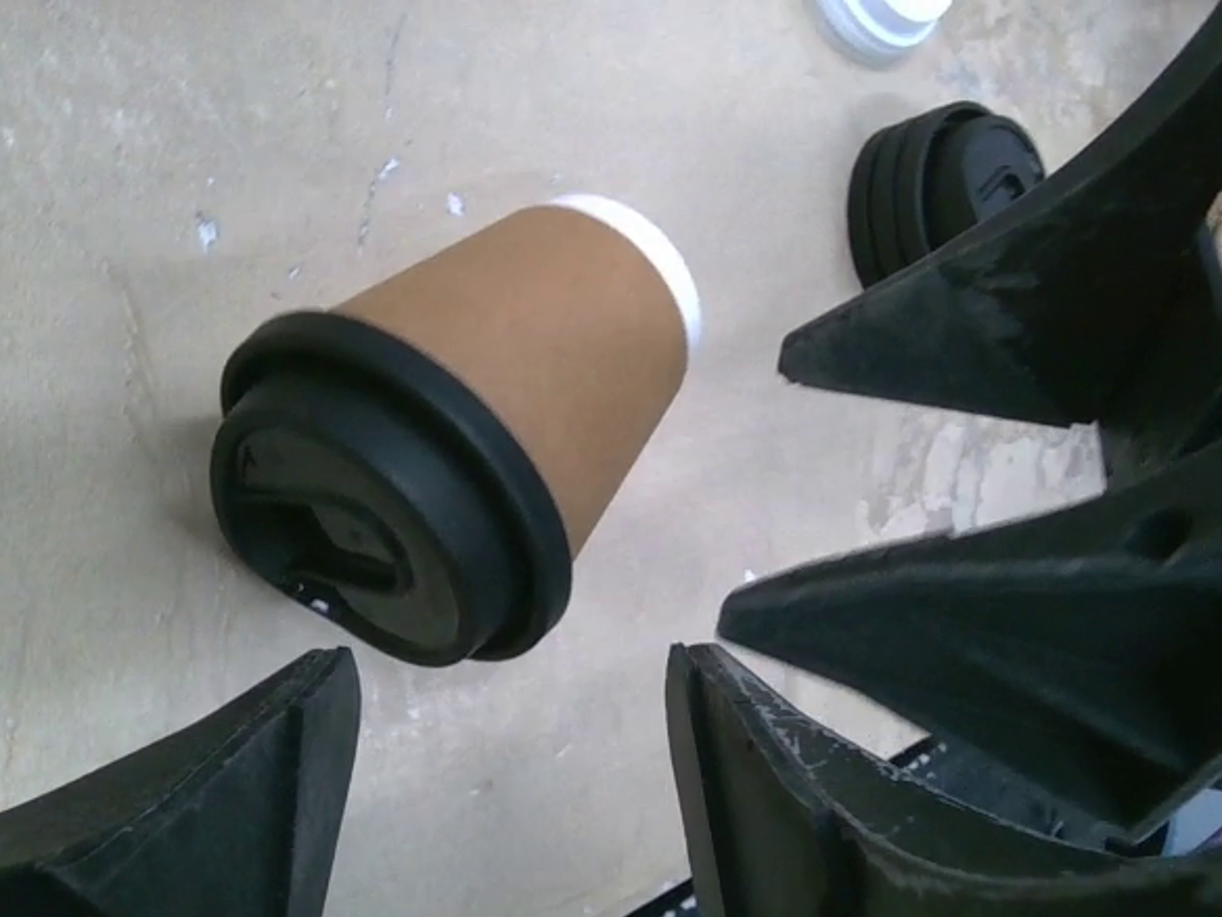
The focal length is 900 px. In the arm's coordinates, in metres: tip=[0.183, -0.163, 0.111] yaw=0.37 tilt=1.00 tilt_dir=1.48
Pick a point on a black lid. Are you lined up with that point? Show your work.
Black lid: pixel (381, 497)
Spot straight below the gripper: (383, 632)
Offset right in the picture ≈ -0.012 m
Offset up in the picture ≈ 0.027 m
Picture right, in the arm's axes = (cos(yaw), sin(yaw)) = (cos(0.37), sin(0.37)) = (0.932, 0.362)
Picture up, in the arm's axes = (-sin(yaw), cos(yaw)) = (-0.362, 0.932)
Move = offset right × picture right + offset up × picture up = -0.012 × (0.932, 0.362) + 0.027 × (-0.362, 0.932) = (-0.021, 0.021) m
Target = tip + move = (0.183, -0.163) + (-0.021, 0.021) = (0.162, -0.142) m
Distance to move = √((-0.021)² + 0.021²) = 0.030 m
Lined up (within 0.02 m)? 0.030 ≥ 0.02, so no
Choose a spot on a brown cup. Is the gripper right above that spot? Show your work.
Brown cup: pixel (442, 409)
Spot straight below the gripper: (383, 632)
Offset right in the picture ≈ -0.005 m, ignoring height (the point only appears right of the landing spot because of the viewpoint)
Offset up in the picture ≈ 0.043 m
Picture right, in the arm's axes = (cos(yaw), sin(yaw)) = (cos(0.37), sin(0.37)) = (0.932, 0.362)
Picture up, in the arm's axes = (-sin(yaw), cos(yaw)) = (-0.362, 0.932)
Move = offset right × picture right + offset up × picture up = -0.005 × (0.932, 0.362) + 0.043 × (-0.362, 0.932) = (-0.020, 0.038) m
Target = tip + move = (0.183, -0.163) + (-0.020, 0.038) = (0.163, -0.125) m
Distance to move = √((-0.020)² + 0.038²) = 0.043 m
Lined up (within 0.02 m)? 0.043 ≥ 0.02, so no
